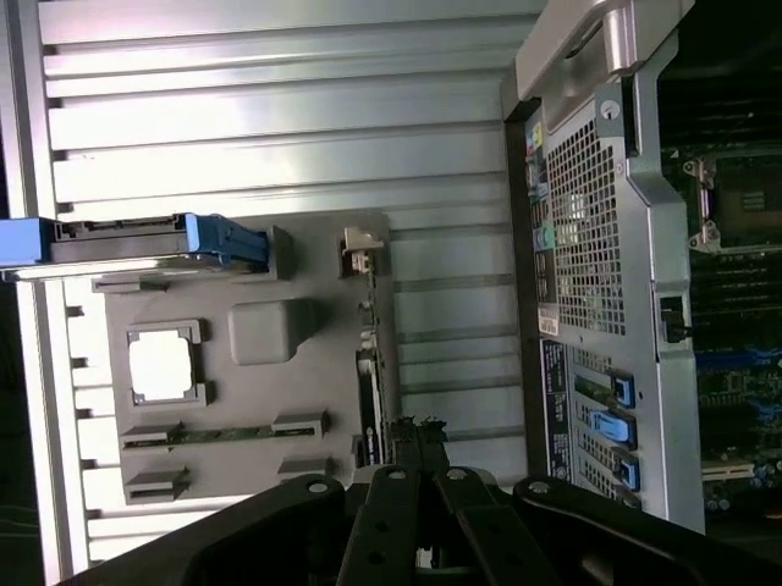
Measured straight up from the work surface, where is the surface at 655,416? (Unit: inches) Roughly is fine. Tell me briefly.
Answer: The surface at 655,416 is 6 inches above the work surface.
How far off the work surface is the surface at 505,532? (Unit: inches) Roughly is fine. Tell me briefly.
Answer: The surface at 505,532 is 11 inches above the work surface.
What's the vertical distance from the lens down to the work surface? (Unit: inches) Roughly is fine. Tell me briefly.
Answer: The lens's height over the work surface is 15 inches.
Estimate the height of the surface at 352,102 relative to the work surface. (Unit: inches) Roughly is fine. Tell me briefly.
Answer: Measured up from the work surface, the surface at 352,102 is at 0 inches.
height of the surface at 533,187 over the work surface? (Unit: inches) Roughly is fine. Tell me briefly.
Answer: The surface at 533,187 is 1 inch above the work surface.
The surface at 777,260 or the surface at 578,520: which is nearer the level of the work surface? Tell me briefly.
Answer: The one that's lower is the surface at 777,260.
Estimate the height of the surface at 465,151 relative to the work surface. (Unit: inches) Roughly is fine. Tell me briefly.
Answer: Relative to the work surface, the height of the surface at 465,151 is 0 inches.
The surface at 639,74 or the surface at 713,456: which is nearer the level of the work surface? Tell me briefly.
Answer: The one that's lower is the surface at 713,456.
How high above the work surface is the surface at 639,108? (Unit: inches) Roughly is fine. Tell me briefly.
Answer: The surface at 639,108 is 6 inches above the work surface.
